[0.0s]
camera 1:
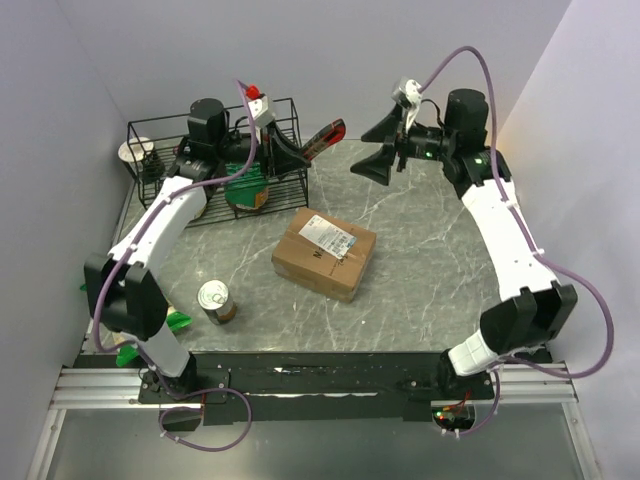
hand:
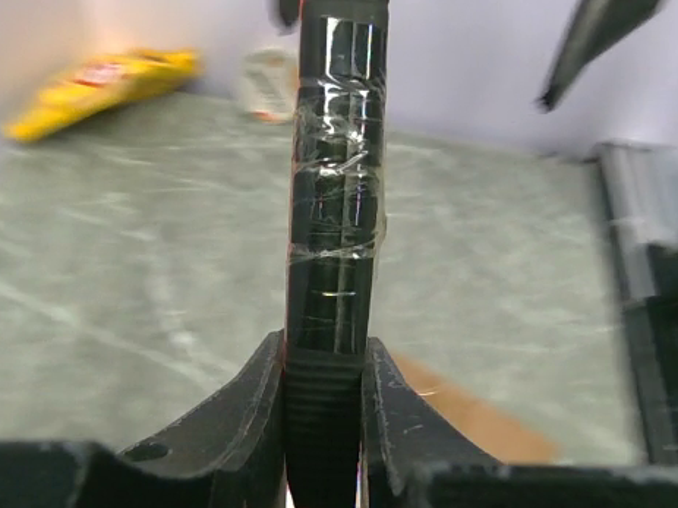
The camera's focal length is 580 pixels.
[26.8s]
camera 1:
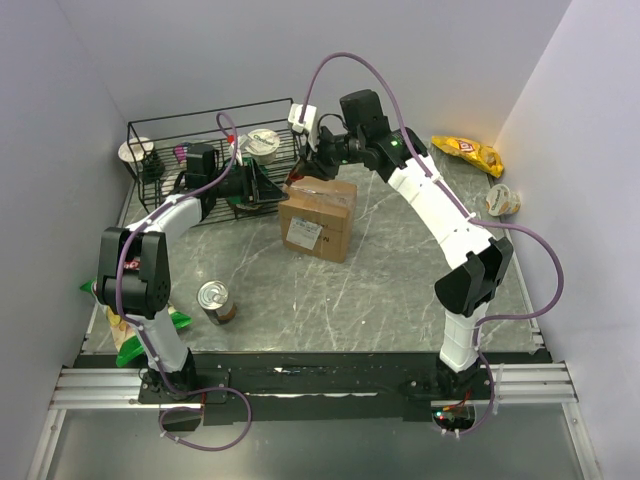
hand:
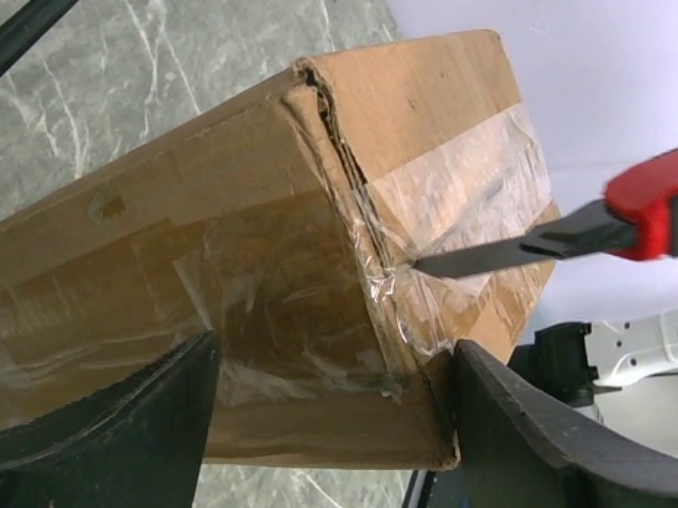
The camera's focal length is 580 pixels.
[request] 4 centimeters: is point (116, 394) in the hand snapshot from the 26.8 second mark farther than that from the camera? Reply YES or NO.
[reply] YES.
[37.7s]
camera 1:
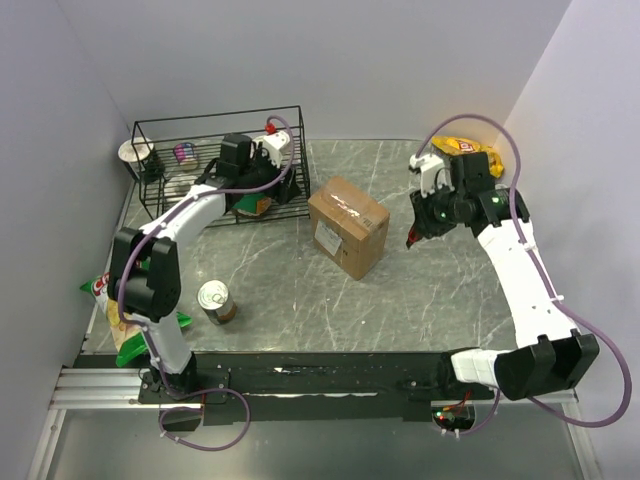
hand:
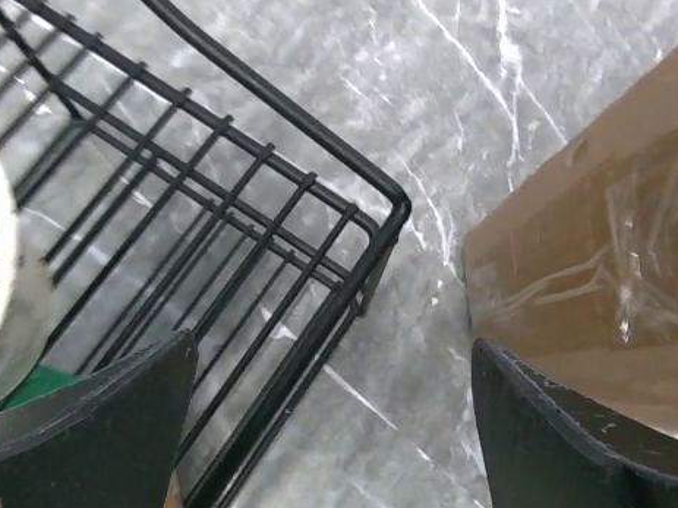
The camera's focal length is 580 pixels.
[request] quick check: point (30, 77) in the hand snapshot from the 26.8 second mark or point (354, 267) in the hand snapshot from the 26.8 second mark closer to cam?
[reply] Point (354, 267) in the hand snapshot from the 26.8 second mark.
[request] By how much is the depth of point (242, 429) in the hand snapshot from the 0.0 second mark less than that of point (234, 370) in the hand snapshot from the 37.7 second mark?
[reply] 21.0 centimeters.
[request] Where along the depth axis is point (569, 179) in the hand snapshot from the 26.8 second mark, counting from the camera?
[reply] 80.7 centimeters.
